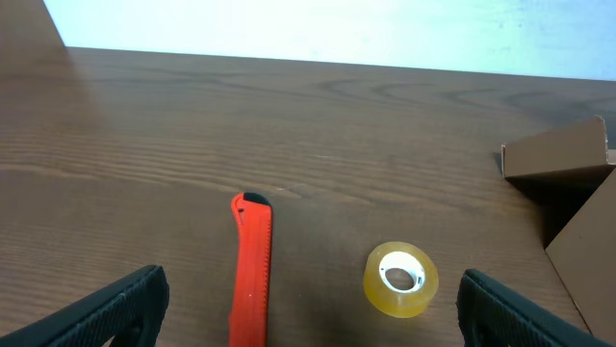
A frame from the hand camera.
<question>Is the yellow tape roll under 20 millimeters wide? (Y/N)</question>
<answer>N</answer>
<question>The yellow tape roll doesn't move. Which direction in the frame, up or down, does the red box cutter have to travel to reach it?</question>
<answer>down</answer>
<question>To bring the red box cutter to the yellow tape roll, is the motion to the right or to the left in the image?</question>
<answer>right</answer>
